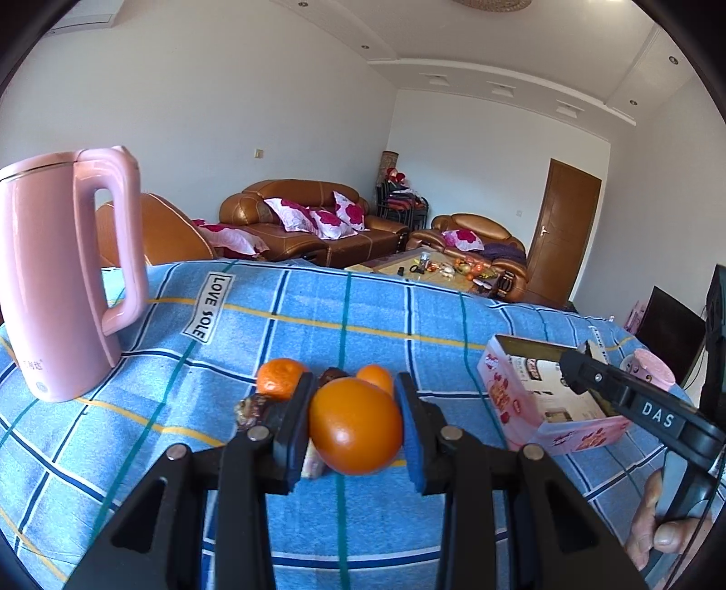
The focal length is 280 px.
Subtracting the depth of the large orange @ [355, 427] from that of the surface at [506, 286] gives 2809mm.
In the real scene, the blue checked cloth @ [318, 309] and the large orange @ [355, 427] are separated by 237mm, point to point.
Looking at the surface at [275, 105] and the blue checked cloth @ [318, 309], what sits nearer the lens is the blue checked cloth @ [318, 309].
